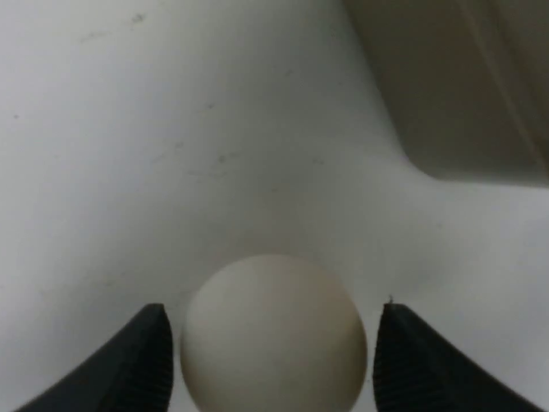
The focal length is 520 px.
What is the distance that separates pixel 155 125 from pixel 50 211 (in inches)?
1.39

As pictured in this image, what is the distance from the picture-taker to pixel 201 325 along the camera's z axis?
113 mm

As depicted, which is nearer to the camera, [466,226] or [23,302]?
[23,302]

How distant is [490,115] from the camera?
9.5cm

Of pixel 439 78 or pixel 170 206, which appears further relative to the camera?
pixel 170 206

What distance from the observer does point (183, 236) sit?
0.449ft

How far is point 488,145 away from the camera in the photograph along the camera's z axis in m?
0.101

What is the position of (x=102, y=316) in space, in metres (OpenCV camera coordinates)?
(-0.043, 0.028, 0.130)

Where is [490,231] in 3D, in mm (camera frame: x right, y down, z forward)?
(64, 8, 153)

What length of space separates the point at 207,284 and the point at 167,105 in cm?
5.4

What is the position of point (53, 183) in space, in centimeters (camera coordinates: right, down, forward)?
(-5.7, -0.6, 13.3)

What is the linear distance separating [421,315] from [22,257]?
107mm

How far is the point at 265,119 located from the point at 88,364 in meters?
0.085

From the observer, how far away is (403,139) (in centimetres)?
14.9

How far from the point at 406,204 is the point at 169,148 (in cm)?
6.9

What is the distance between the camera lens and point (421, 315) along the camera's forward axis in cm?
14.5

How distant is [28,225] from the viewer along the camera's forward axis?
130mm

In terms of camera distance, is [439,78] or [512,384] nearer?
[439,78]

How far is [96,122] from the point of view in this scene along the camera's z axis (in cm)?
13.8

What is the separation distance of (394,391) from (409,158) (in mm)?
70

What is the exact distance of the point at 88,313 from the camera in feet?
0.424
